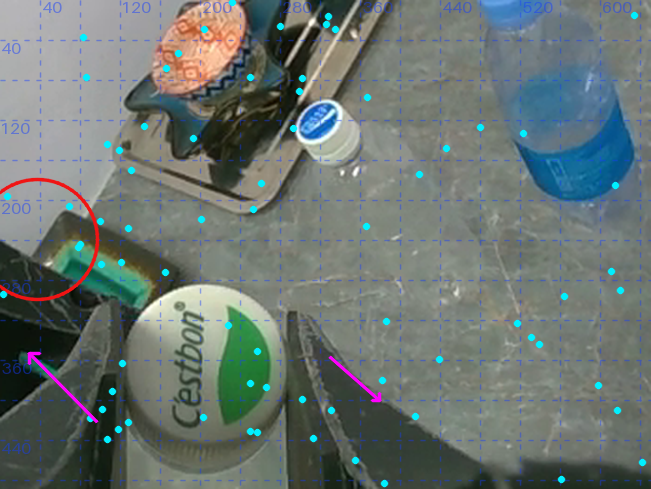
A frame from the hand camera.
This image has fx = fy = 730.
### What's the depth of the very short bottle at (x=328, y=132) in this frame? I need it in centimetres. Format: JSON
{"value_cm": 40.3}

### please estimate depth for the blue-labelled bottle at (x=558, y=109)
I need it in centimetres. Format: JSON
{"value_cm": 42.8}

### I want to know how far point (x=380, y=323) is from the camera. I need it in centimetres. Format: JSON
{"value_cm": 58.0}

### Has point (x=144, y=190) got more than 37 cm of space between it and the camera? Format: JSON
{"value": true}

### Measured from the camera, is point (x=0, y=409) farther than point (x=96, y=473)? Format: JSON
{"value": true}

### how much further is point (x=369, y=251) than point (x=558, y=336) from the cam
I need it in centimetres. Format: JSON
{"value_cm": 9.6}

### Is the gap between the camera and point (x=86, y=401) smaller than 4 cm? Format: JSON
{"value": false}

